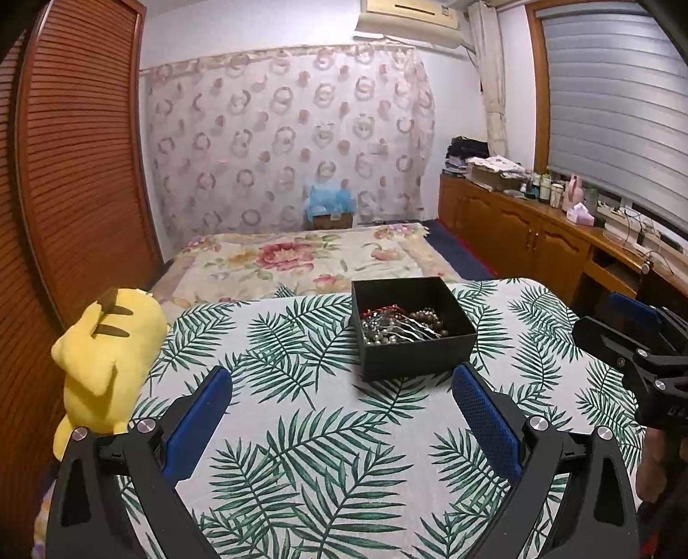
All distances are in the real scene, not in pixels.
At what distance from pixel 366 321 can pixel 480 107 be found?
8.372ft

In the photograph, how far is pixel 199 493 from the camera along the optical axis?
0.538ft

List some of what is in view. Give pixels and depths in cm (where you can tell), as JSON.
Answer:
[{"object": "floral cover", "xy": [298, 258], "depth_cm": 123.3}, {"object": "black open box", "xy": [414, 356], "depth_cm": 27.2}, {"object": "palm-leaf tablecloth", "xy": [298, 432], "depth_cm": 23.4}, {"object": "yellow plush toy", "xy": [102, 356]}]

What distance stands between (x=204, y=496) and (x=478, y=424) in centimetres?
23.5

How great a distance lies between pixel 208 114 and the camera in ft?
5.30

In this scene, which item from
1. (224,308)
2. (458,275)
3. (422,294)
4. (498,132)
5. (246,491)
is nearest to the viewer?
(246,491)

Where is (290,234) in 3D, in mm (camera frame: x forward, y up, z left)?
(1458, 242, 288)

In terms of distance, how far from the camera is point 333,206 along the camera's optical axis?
2.07 m

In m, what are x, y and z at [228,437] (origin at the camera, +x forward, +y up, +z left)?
(0.223, -0.155, 0.115)

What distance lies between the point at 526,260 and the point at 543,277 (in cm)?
16.3

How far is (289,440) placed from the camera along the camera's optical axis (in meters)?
0.23

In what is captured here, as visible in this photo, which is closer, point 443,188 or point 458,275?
point 458,275

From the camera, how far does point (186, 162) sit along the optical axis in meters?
1.74

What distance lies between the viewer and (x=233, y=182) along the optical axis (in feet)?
6.29

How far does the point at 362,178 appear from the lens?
2112 millimetres

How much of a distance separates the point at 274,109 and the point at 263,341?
1.98m

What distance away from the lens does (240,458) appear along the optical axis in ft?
0.67

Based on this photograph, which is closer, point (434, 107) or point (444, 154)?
point (434, 107)
